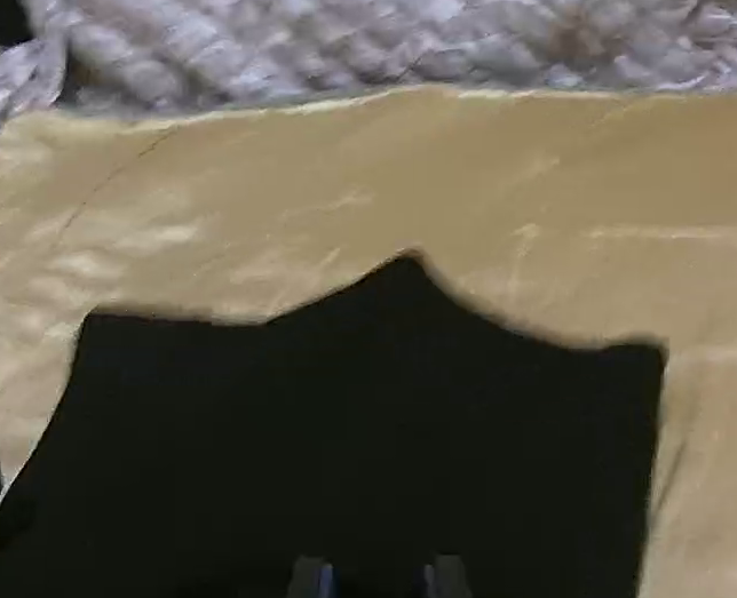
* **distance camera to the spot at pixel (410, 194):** 35.9 centimetres.
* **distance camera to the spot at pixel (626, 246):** 27.5 centimetres.
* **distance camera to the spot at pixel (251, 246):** 35.8 centimetres.
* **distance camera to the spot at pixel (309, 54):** 53.0 centimetres.
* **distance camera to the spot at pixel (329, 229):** 35.2 centimetres.
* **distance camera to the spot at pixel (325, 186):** 39.0 centimetres.
